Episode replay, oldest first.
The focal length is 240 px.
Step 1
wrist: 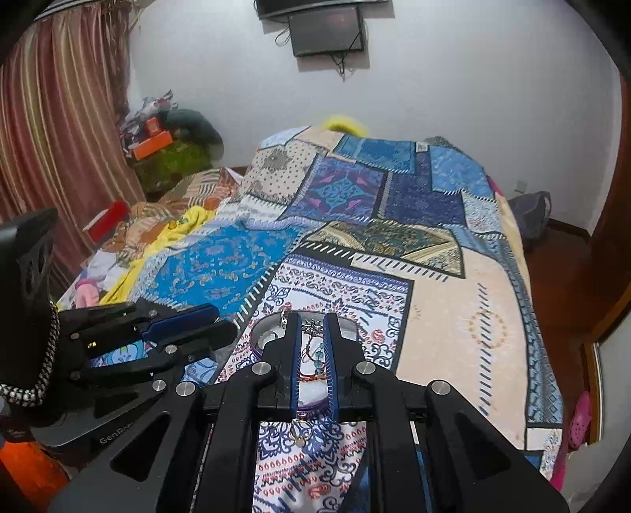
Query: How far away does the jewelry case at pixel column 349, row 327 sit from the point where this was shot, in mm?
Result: About 222 mm from the camera.
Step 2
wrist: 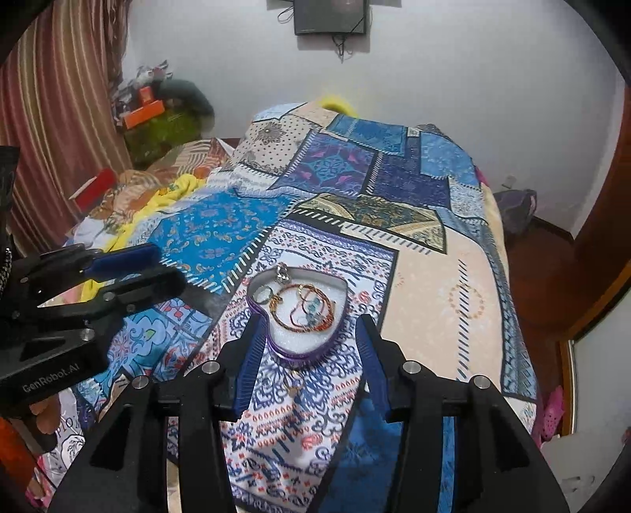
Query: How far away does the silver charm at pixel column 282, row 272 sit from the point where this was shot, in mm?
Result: Roughly 256 mm.
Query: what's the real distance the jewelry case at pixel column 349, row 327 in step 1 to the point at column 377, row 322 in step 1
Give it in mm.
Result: Approximately 52 mm.
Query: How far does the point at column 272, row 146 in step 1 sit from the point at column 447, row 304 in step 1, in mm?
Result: Estimated: 653 mm.
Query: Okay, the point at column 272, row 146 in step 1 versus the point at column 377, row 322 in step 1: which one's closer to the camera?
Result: Pretty sure it's the point at column 377, row 322 in step 1.
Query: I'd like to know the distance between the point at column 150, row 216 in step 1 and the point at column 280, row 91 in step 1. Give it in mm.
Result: Straight line: 1074 mm.
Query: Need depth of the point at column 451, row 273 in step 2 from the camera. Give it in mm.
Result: The depth is 297 mm.
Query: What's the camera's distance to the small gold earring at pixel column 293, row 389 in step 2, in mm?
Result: Looks like 196 mm.
